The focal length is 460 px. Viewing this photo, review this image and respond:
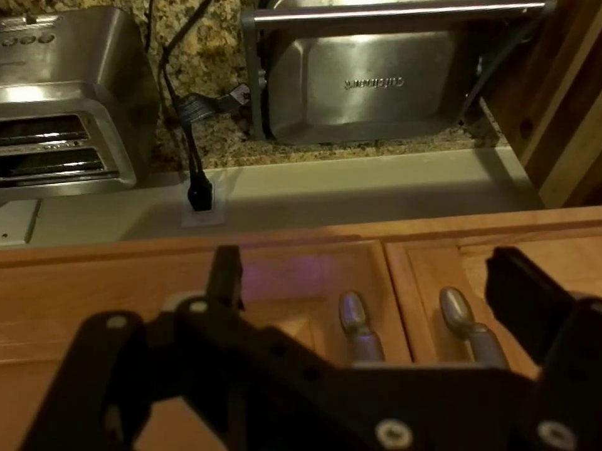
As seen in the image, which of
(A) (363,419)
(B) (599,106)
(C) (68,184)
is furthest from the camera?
(C) (68,184)

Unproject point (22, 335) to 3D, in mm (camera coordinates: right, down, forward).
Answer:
(-151, 60, 242)

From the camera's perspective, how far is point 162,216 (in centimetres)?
71.2

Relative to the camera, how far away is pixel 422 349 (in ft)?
0.76

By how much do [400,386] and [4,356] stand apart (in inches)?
9.06

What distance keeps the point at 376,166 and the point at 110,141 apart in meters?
0.41

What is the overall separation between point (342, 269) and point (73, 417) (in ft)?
0.66

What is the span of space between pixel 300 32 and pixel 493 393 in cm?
48.8

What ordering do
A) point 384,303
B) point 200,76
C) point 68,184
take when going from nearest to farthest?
1. point 384,303
2. point 68,184
3. point 200,76

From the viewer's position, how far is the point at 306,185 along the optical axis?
29.23 inches

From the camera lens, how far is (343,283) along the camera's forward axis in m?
0.26

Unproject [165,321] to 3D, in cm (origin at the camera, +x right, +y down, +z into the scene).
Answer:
(-3.4, 2.4, 11.5)

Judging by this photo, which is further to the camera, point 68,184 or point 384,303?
point 68,184

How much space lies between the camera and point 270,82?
58.1 cm

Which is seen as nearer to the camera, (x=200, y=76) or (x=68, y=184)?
(x=68, y=184)

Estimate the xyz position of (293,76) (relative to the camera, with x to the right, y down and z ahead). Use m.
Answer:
(-0.009, -0.186, 0.575)

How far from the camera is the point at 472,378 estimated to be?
0.310ft

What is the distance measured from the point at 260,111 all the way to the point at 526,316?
54.2cm

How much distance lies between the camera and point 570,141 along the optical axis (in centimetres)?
55.2

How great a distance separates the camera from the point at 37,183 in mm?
624

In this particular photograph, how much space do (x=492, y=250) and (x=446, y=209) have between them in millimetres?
452

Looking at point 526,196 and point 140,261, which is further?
point 526,196

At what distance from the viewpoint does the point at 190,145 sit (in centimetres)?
66.5
